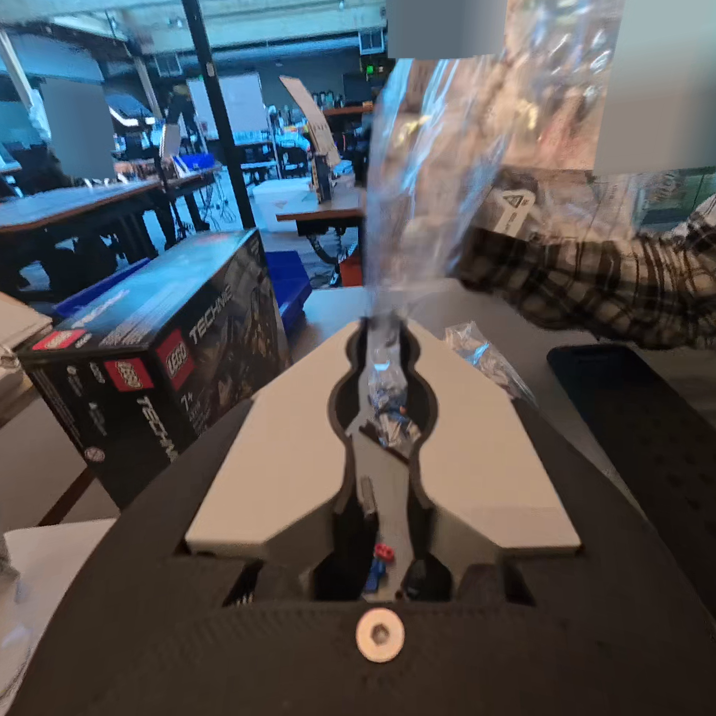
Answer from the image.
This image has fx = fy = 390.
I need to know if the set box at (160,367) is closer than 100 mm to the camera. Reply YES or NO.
NO.

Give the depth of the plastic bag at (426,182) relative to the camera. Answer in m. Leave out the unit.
0.094

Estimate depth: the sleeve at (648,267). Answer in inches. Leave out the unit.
13.6

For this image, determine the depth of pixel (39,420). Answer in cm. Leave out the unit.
51.2

